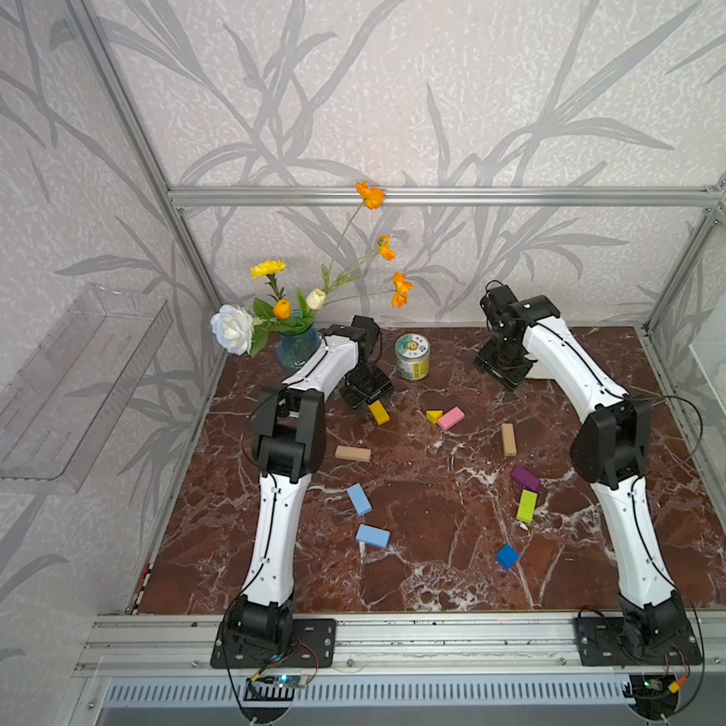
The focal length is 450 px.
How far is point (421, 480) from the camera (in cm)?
94.9
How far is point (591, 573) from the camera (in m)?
0.832
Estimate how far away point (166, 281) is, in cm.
99.9
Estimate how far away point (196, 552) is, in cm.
85.5
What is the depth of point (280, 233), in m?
1.051
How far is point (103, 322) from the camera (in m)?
0.801
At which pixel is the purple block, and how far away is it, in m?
(528, 478), 0.948 m
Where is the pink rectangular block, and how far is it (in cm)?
(451, 418), 103.6 cm
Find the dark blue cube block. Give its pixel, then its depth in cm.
(507, 556), 84.0 cm
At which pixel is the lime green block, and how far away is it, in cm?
(526, 511), 89.5 cm
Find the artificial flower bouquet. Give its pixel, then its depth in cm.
(236, 329), 76.0 cm
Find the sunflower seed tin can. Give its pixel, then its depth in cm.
(414, 349), 107.0 cm
